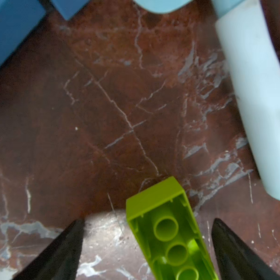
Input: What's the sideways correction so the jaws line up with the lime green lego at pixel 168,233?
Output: For the lime green lego at pixel 168,233: 12 mm to the right.
